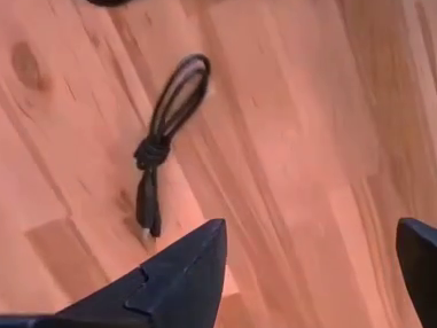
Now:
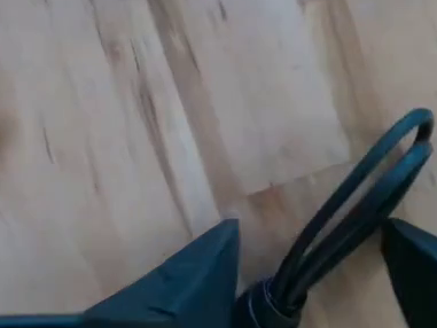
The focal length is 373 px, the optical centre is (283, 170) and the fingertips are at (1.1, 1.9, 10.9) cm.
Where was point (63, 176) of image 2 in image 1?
[82, 106]
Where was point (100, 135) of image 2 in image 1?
[96, 84]
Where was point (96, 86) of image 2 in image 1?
[89, 59]
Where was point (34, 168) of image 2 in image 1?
[66, 102]
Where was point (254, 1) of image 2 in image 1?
[163, 14]
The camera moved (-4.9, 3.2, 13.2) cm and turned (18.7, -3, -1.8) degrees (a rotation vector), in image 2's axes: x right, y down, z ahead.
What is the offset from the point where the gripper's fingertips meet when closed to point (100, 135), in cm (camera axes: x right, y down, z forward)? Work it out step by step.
In image 1: (96, 84)
Lens distortion: small
Without the rotation = (96, 84) rotated by (-18.7, 3, 1.8) degrees = (125, 203)
Shift in y = 203 − 135 = 68 px
Pixels from centre = 203 − 170 = 33 px
Depth = (focal length × move down − pixels from centre × move ahead) ÷ shift = (373 × 3.2 − 33 × 13.2) ÷ 68 = (1193.6 − 435.6) ÷ 68 = 758 ÷ 68 = 11.1 cm
Right of the camera = (x − centre x) × depth ÷ focal length = (100 − 283) × 11.1 ÷ 373 = -5.4 cm
Down from the camera = (y − centre y) × depth ÷ focal length = (135 − 170) × 11.1 ÷ 373 = -1.0 cm
From the fingertips = (right, down, depth) − fingertips = (-5.4, -1.0, 11.1) − (1.1, 1.9, 10.9) = (-6.5, -2.9, 0.2) cm
Between the fingers? no
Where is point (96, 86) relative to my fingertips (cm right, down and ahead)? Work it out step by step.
In image 1: (89, 59)
Lens distortion: small
Without the rotation = (89, 59) rotated by (-18.7, 3, 1.8) degrees = (122, 180)
Shift in y = 180 − 86 = 94 px
Pixels from centre = 180 − 170 = 10 px
Depth = (focal length × move down − pixels from centre × move ahead) ÷ shift = (373 × 3.2 − 10 × 13.2) ÷ 94 = (1193.6 − 132) ÷ 94 = 1061.6 ÷ 94 = 11.3 cm
Right of the camera = (x − centre x) × depth ÷ focal length = (96 − 283) × 11.3 ÷ 373 = -5.7 cm
Down from the camera = (y − centre y) × depth ÷ focal length = (86 − 170) × 11.3 ÷ 373 = -2.5 cm
From the fingertips = (right, down, depth) − fingertips = (-5.7, -2.5, 11.3) − (1.1, 1.9, 10.9) = (-6.8, -4.4, 0.4) cm
Between the fingers? no
